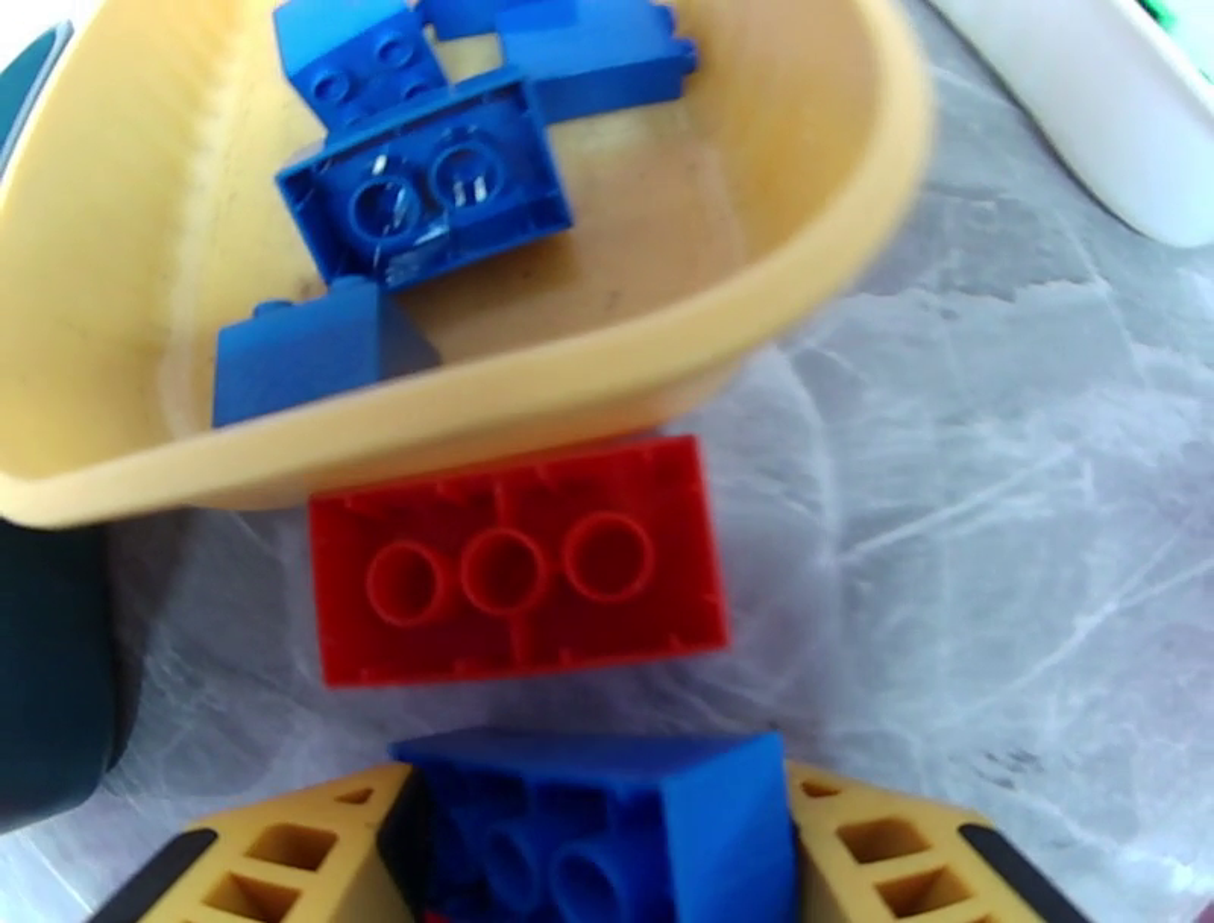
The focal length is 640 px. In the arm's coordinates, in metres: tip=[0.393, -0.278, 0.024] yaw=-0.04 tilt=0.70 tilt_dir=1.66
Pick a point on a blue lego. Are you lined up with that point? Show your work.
Blue lego: pixel (668, 791)
Going straight down, the gripper lands at: (604, 788)
Error right in the picture: about 0.009 m
Error up in the picture: about 0.010 m
Picture right, in the arm's axes = (cos(yaw), sin(yaw)) = (cos(-0.04), sin(-0.04)) = (0.999, -0.040)
Picture up, in the arm's axes = (-sin(yaw), cos(yaw)) = (0.040, 0.999)
Move = error right * picture right + error up * picture up = 0.009 * (0.999, -0.040) + 0.010 * (0.040, 0.999) = (0.009, 0.010) m
Goal = tip + move = (0.393, -0.278) + (0.009, 0.010) = (0.402, -0.268) m
Length of the move = sqrt(0.009^2 + 0.010^2) = 0.013 m
Lined up (within 0.02 m)? 0.013 < 0.02, so yes
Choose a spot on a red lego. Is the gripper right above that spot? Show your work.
Red lego: pixel (516, 563)
Going straight down, the gripper lands at: (604, 788)
Error right in the picture: about -0.013 m
Error up in the picture: about 0.035 m
Picture right, in the arm's axes = (cos(yaw), sin(yaw)) = (cos(-0.04), sin(-0.04)) = (0.999, -0.040)
Picture up, in the arm's axes = (-sin(yaw), cos(yaw)) = (0.040, 0.999)
Move = error right * picture right + error up * picture up = -0.013 * (0.999, -0.040) + 0.035 * (0.040, 0.999) = (-0.012, 0.035) m
Goal = tip + move = (0.393, -0.278) + (-0.012, 0.035) = (0.381, -0.243) m
Length of the move = sqrt((-0.012)^2 + 0.035^2) = 0.037 m
Lined up (within 0.02 m)? 0.037 >= 0.02, so no
